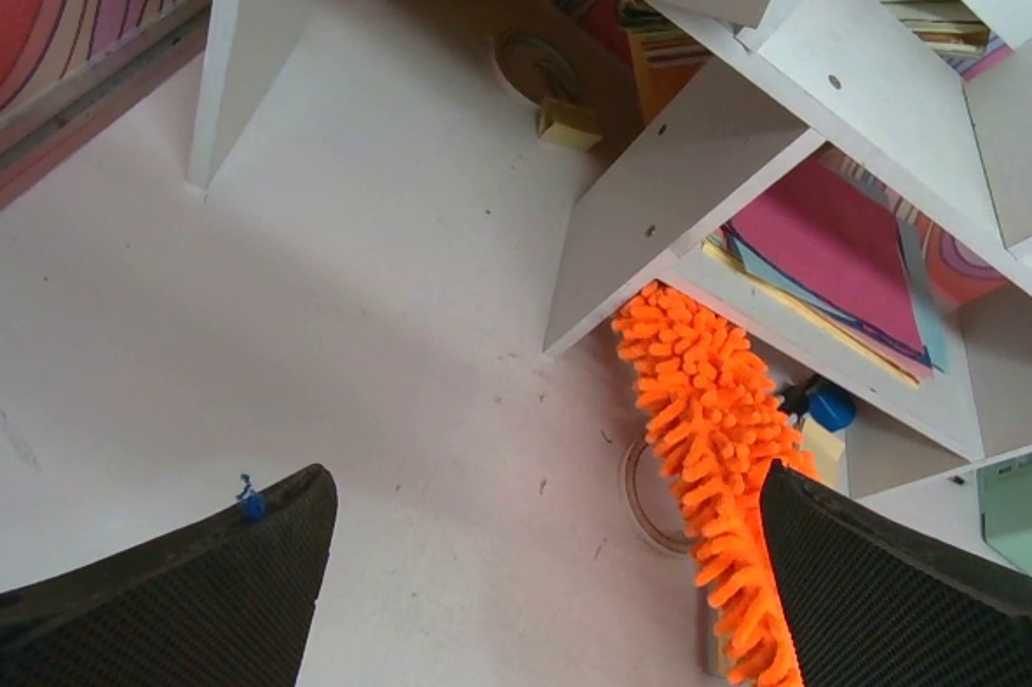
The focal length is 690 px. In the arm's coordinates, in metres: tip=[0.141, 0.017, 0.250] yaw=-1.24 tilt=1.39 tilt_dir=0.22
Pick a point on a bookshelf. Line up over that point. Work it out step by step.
Bookshelf: at (795, 82)
Where the gripper would land: (293, 630)
Error right in the picture ≈ 0.119 m
Error up in the picture ≈ 0.202 m
Picture right, in the arm's axes = (cos(yaw), sin(yaw)) = (cos(-1.24), sin(-1.24)) = (0.325, -0.946)
Picture up, in the arm's axes = (-sin(yaw), cos(yaw)) = (0.946, 0.325)
Move = error right × picture right + error up × picture up = 0.119 × (0.325, -0.946) + 0.202 × (0.946, 0.325) = (0.230, -0.047) m
New position = tip + move = (0.141, 0.017) + (0.230, -0.047) = (0.371, -0.030) m
Distance to move = √(0.230² + (-0.047)²) = 0.235 m
Lined up to begin with (within 0.02 m)? 0.235 ≥ 0.02, so no
